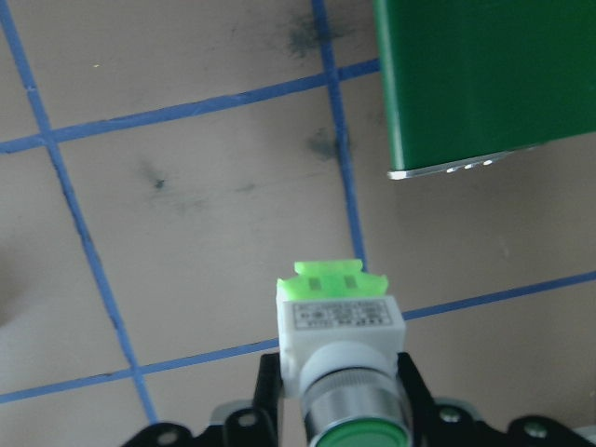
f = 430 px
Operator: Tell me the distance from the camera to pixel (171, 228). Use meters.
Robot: 0.392 m
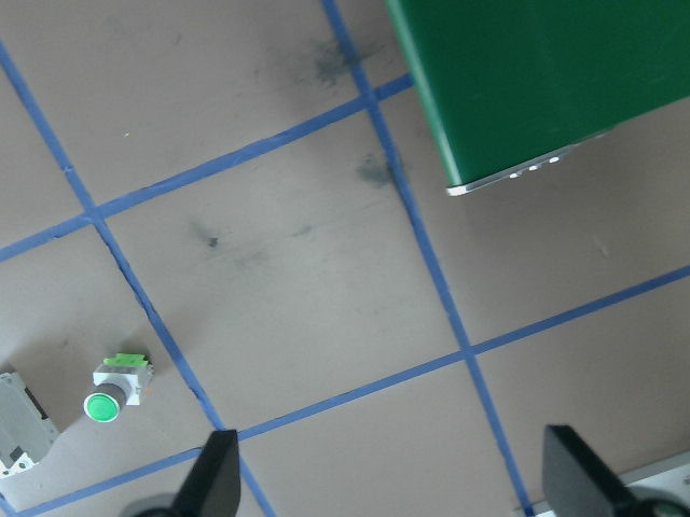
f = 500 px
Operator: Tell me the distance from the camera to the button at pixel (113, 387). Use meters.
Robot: 0.399 m
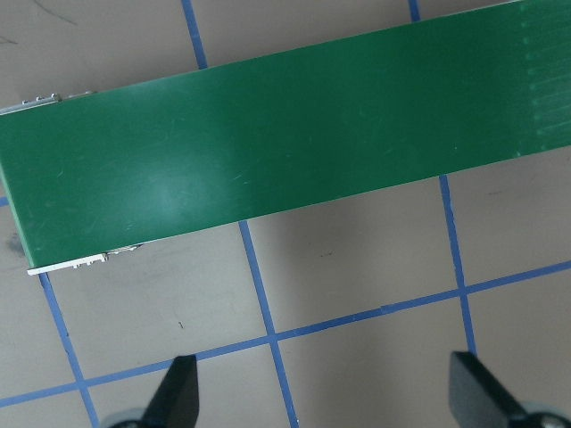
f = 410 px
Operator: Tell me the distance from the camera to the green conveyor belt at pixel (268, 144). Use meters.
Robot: 0.403 m
